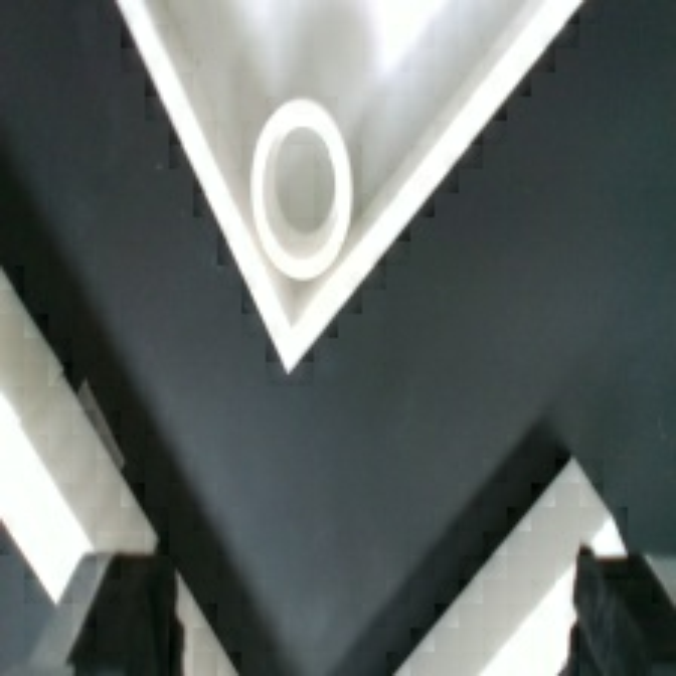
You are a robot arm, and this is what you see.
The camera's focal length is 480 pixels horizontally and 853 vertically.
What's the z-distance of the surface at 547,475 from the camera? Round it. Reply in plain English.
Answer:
Looks like 21 centimetres.
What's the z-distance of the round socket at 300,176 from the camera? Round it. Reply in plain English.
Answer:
Looks like 18 centimetres.
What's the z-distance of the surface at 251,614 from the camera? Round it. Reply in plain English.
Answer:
Looks like 21 centimetres.
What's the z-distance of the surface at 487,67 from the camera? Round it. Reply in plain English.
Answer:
Looks like 16 centimetres.
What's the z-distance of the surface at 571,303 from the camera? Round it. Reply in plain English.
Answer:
Looks like 19 centimetres.
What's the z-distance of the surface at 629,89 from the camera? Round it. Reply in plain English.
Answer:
Looks like 18 centimetres.
